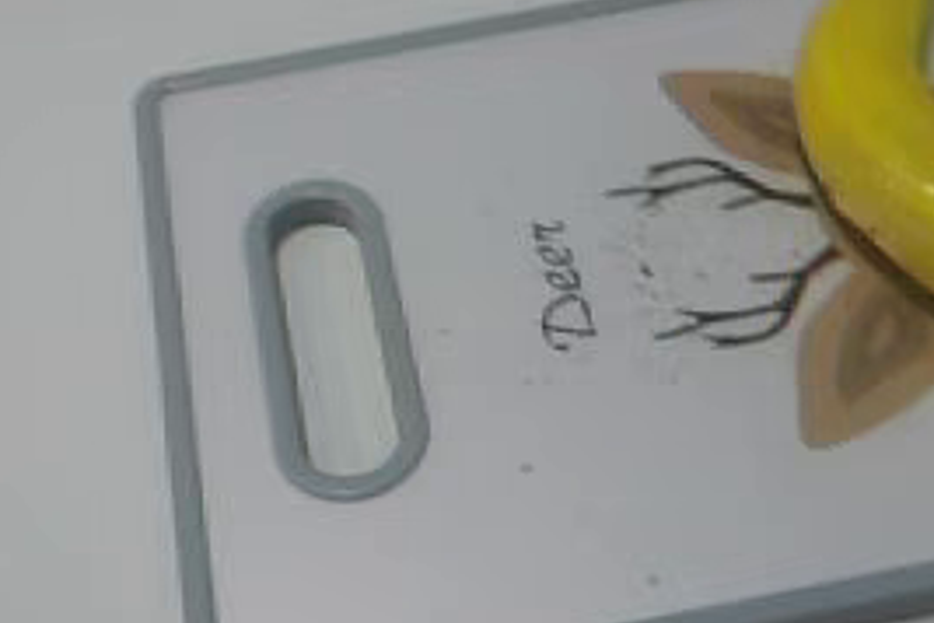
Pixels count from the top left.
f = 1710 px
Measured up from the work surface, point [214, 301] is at 0 centimeters.
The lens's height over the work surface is 37 centimeters.
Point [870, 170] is 3 centimeters above the work surface.
